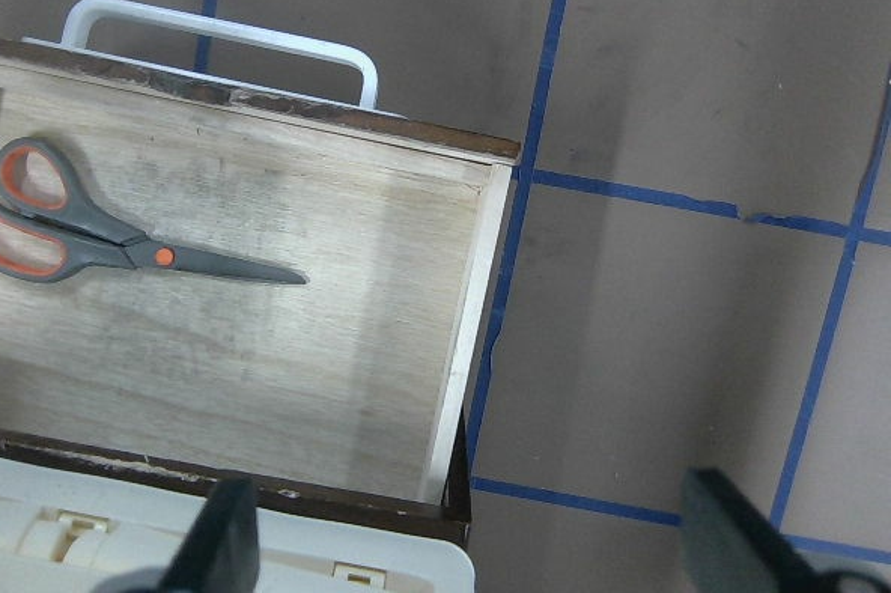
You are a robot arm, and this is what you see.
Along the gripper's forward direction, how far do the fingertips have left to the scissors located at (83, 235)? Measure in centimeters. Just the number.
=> 23.7
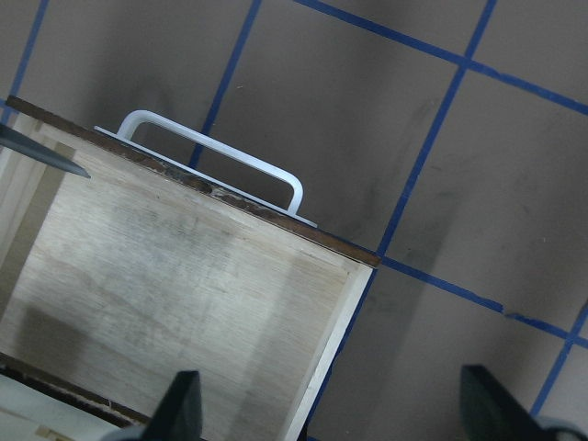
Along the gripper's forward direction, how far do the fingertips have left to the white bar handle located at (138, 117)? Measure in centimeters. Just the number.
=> 21.0
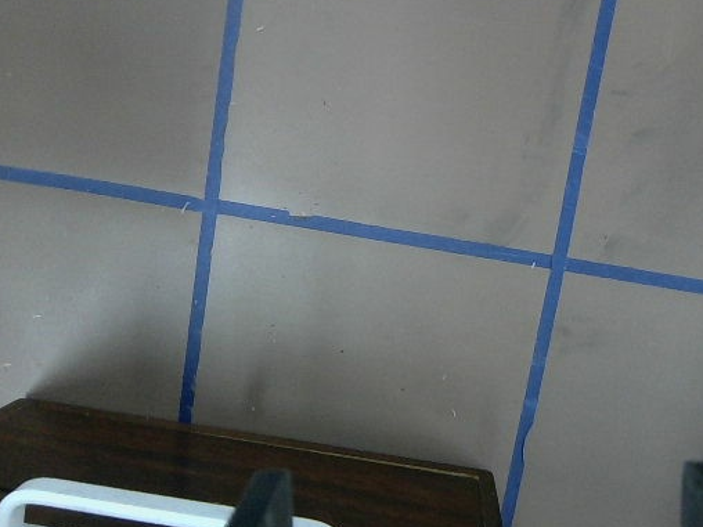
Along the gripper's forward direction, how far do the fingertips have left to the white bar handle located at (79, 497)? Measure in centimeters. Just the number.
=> 13.0
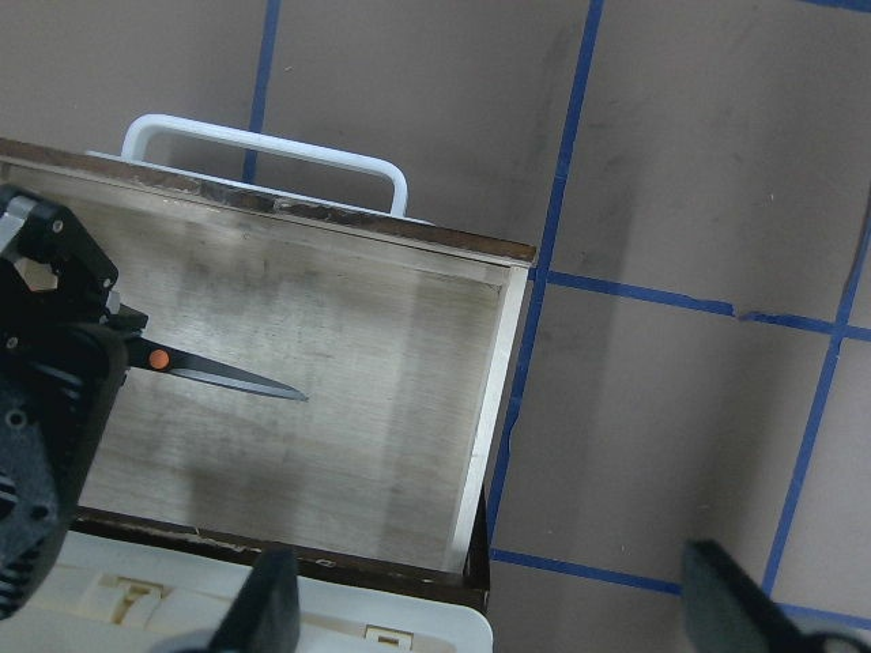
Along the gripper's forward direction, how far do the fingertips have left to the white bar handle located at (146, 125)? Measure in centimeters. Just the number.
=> 21.4
